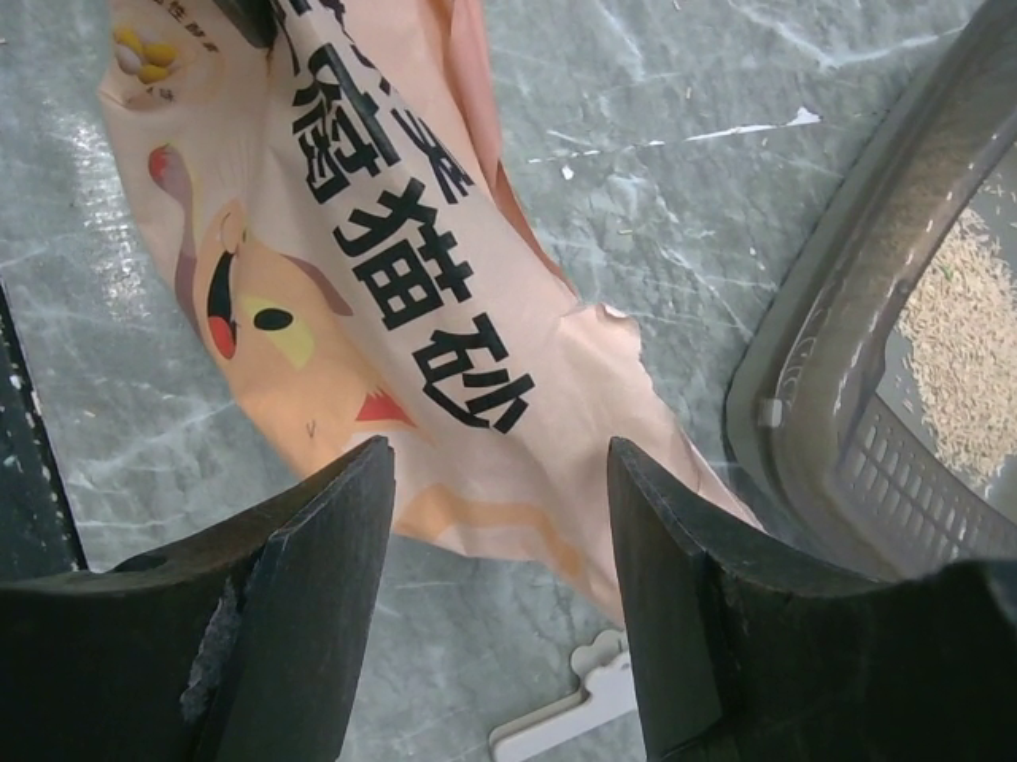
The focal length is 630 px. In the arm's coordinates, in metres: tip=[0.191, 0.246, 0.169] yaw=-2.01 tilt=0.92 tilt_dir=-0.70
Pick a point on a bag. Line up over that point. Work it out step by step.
Bag: pixel (340, 238)
Going straight down, the gripper lands at: (496, 454)
Error right in the image ≈ -0.035 m
Error up in the image ≈ 0.050 m
Image right, in the arm's axes = (cos(yaw), sin(yaw)) = (cos(-2.01), sin(-2.01)) = (-0.425, -0.905)
Image up, in the arm's axes = (-sin(yaw), cos(yaw)) = (0.905, -0.425)
Move = error right × image right + error up × image up = -0.035 × (-0.425, -0.905) + 0.050 × (0.905, -0.425) = (0.060, 0.010) m
Goal = tip + move = (0.191, 0.246) + (0.060, 0.010) = (0.251, 0.256) m
Length of the move = √(0.060² + 0.010²) = 0.061 m
Lined up to begin with (within 0.02 m)? 0.061 ≥ 0.02, so no
